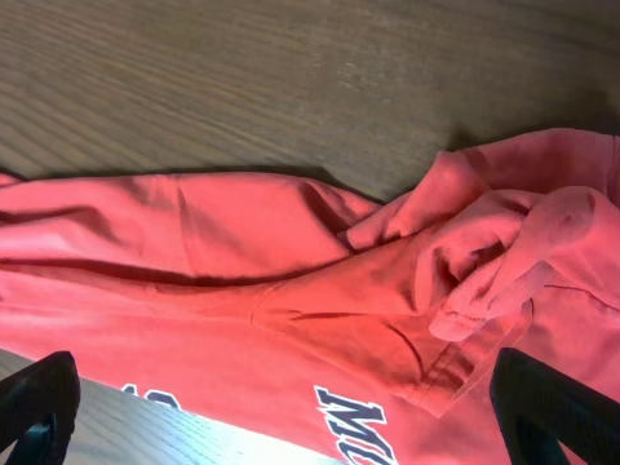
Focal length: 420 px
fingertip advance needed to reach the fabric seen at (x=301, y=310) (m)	0.141
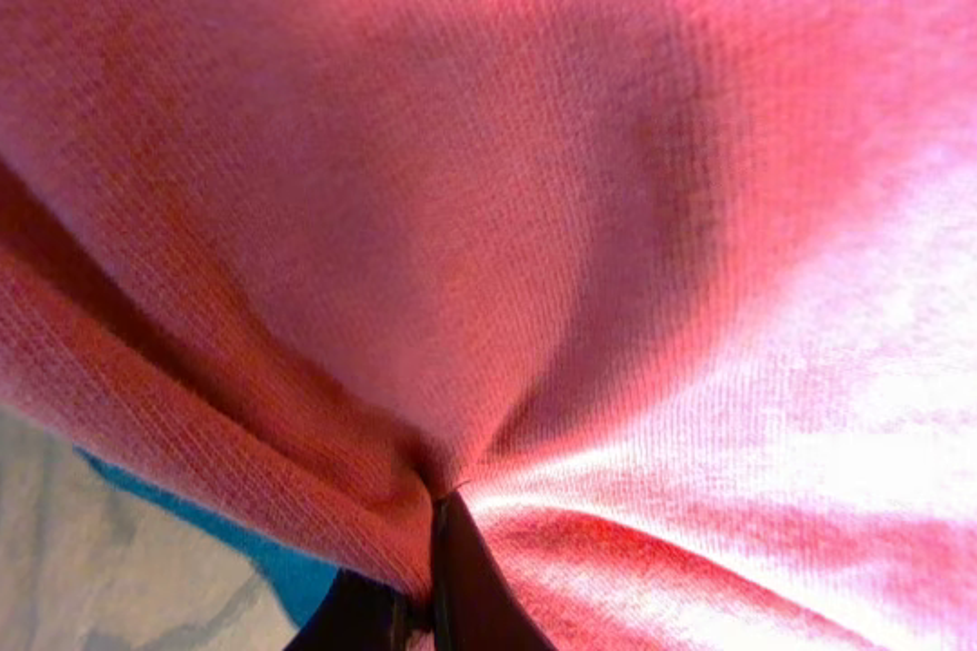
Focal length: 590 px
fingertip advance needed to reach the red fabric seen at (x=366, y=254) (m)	0.041
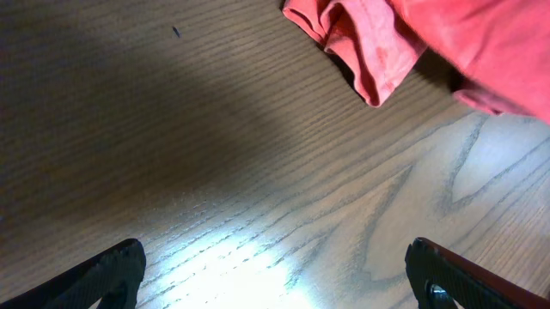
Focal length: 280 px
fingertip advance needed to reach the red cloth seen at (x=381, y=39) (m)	0.113
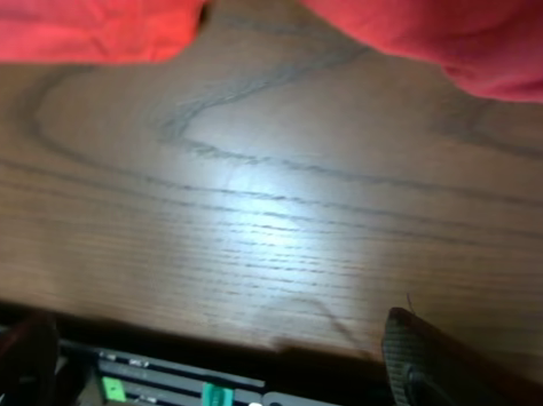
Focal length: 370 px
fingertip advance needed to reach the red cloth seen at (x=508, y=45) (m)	0.087
